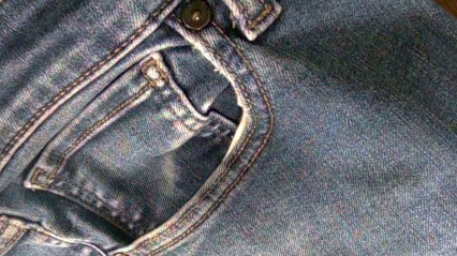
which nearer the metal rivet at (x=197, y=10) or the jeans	metal rivet
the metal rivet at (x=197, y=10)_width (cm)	1.2
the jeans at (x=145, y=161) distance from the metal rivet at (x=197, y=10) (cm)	7.8
